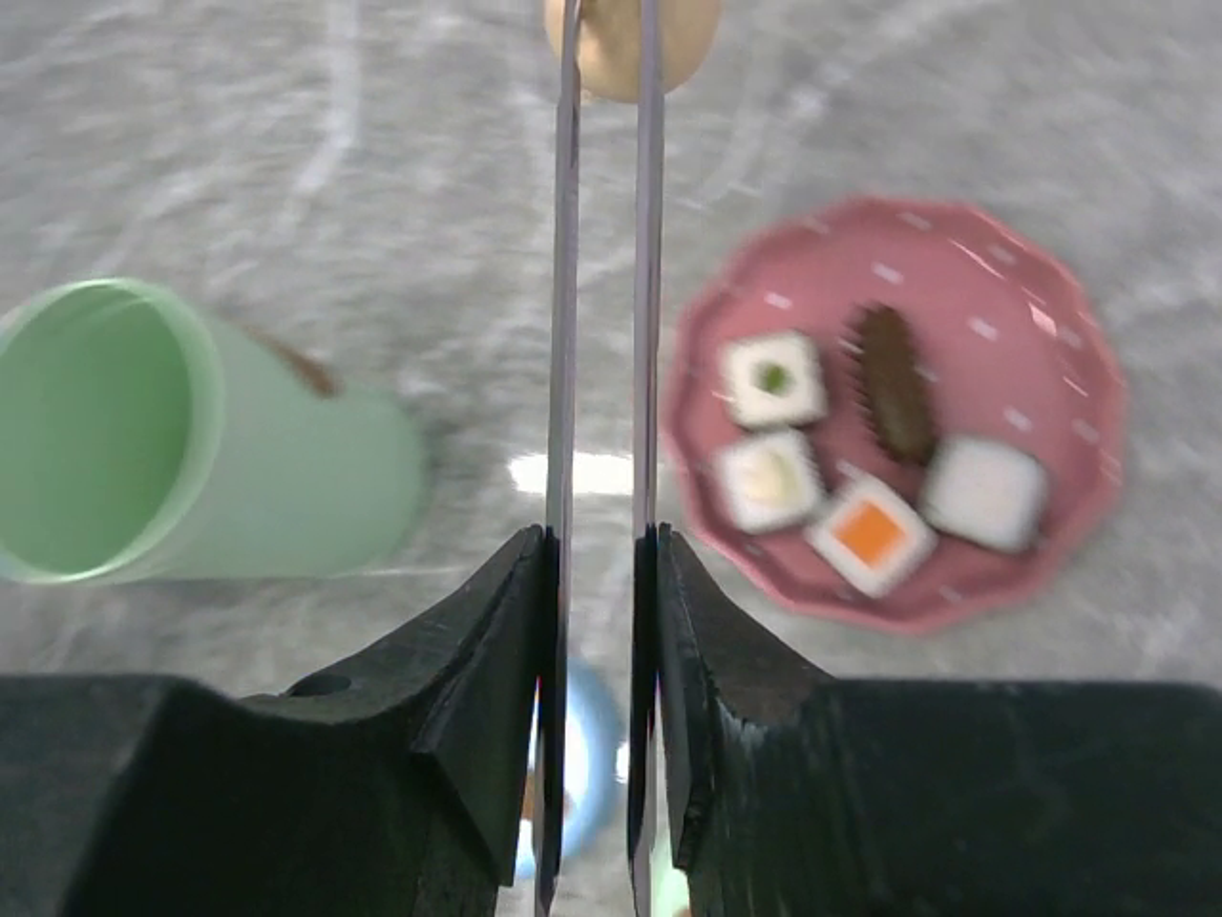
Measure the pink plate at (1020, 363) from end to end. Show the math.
Actual span ≈ 19.0 cm
Edge pixels: (683, 482), (1106, 344)
Span in the image = √((1106 − 683)² + (482 − 344)²) = 445 px
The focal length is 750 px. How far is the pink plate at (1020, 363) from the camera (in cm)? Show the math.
Depth = focal length × actual span / span in the image = 750 × 19.0 / 445 = 32.0 cm
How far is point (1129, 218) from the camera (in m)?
0.34
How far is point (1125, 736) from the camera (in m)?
0.03
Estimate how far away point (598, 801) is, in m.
0.33
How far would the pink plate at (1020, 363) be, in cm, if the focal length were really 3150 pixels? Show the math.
Depth = focal length × actual span / span in the image = 3150 × 19.0 / 445 = 134.5 cm
